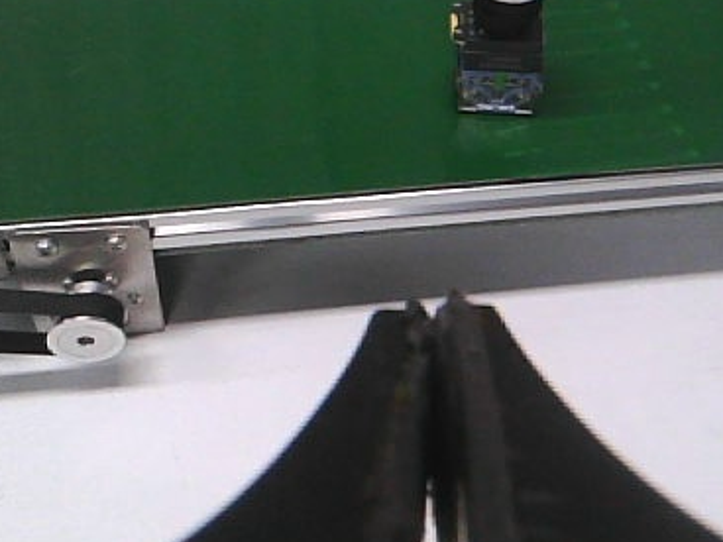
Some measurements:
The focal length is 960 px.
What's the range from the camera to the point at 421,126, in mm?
396 mm
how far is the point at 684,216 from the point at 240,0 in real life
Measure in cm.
23.7 cm
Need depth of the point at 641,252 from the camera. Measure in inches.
17.5 in
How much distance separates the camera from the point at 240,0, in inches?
17.6 in
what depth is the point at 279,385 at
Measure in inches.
15.8 in
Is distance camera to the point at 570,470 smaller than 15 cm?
yes
